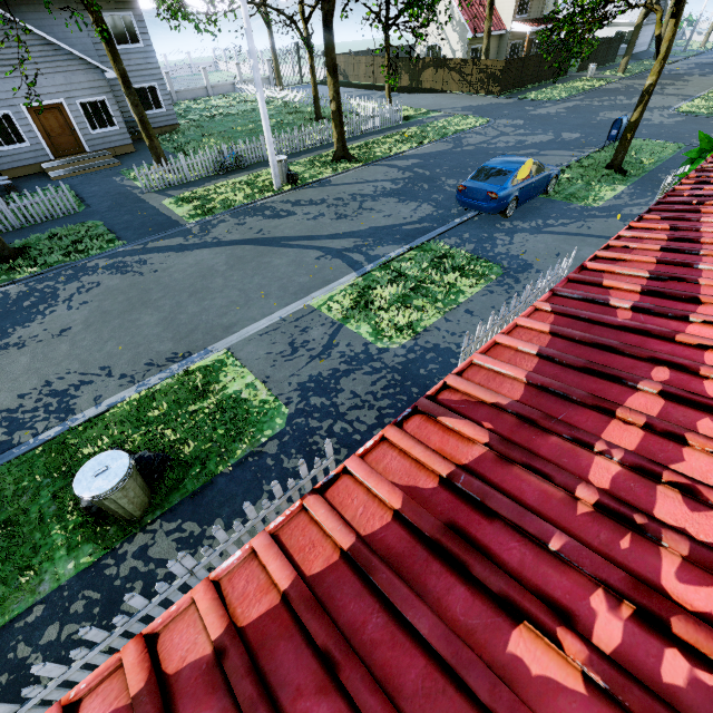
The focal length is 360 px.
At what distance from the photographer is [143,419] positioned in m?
6.44

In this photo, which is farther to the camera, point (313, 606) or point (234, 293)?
point (234, 293)

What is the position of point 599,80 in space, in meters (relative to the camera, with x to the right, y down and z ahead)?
(21.16, -23.96, 30.98)

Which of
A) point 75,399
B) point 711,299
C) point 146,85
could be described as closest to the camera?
point 711,299

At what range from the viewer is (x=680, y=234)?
9.26 ft

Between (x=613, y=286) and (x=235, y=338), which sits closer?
(x=613, y=286)

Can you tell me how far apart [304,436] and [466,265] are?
6.59 meters

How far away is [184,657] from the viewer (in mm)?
1108

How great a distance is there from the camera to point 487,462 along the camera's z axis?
147 centimetres

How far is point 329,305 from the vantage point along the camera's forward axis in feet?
28.8

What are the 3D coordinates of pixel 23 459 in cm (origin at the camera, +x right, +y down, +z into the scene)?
(-562, 174, 602)

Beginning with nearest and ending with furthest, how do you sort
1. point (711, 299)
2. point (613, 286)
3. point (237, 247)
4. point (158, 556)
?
1. point (711, 299)
2. point (613, 286)
3. point (158, 556)
4. point (237, 247)

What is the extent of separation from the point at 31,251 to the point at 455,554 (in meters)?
15.6

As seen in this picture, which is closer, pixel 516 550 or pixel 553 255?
pixel 516 550

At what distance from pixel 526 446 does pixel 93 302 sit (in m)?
11.1

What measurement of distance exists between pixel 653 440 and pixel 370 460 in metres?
1.13

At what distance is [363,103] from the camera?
940 inches

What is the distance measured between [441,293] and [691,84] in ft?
121

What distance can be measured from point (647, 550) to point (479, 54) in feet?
143

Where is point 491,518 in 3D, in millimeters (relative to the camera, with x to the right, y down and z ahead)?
(485, 581, 1278)

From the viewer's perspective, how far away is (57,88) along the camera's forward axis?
1650 cm

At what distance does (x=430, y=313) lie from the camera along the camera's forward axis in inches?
318

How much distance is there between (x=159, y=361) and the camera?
763 centimetres
